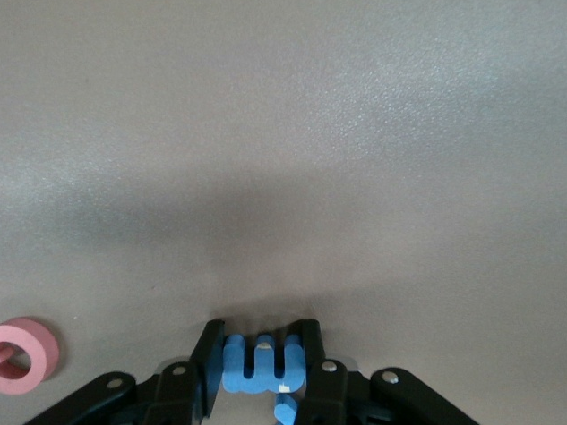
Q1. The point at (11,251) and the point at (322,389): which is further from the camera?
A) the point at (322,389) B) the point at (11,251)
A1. B) the point at (11,251)

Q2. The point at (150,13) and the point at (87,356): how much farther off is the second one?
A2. 2.1 cm.

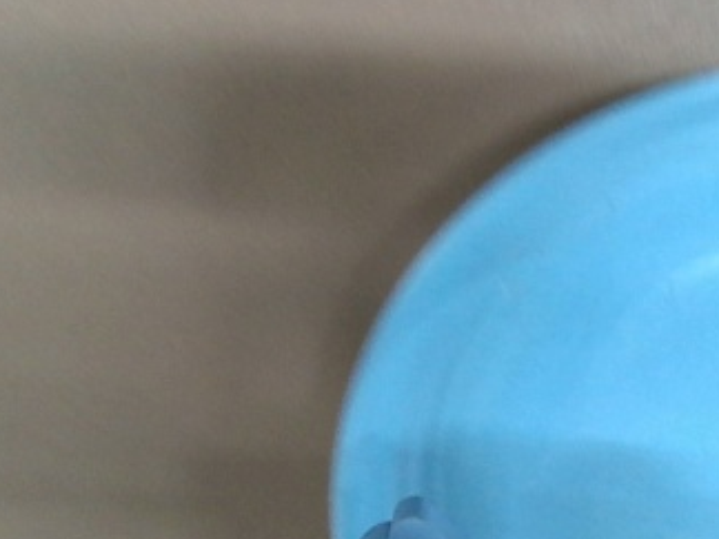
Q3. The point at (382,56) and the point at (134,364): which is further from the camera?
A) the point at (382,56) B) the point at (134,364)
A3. B) the point at (134,364)

